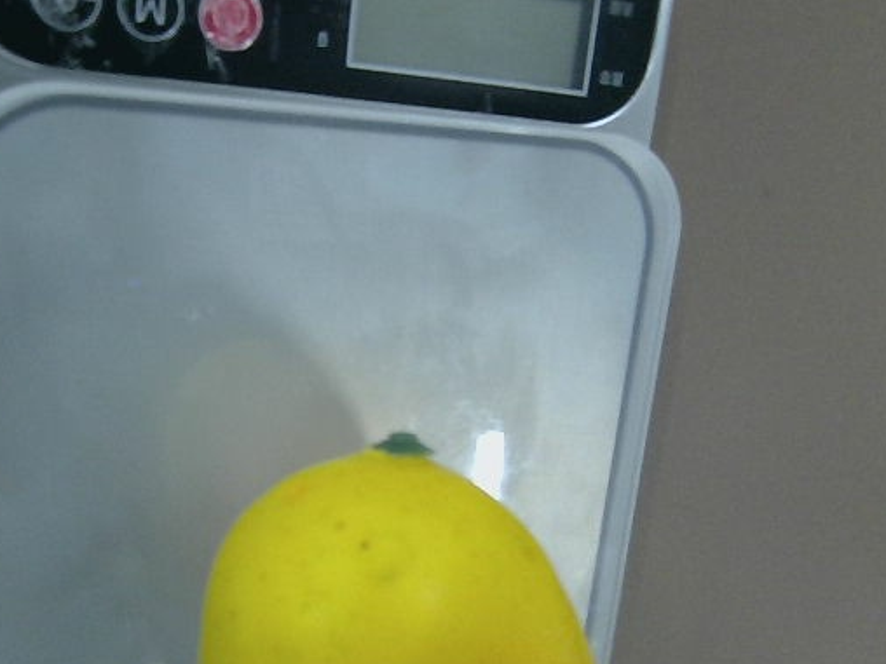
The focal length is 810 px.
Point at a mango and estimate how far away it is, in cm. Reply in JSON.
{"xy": [407, 630], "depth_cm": 11.9}
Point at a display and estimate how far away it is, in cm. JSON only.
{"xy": [471, 18], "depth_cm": 15.8}
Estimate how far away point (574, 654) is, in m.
0.136
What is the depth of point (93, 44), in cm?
14.0
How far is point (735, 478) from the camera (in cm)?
21.9
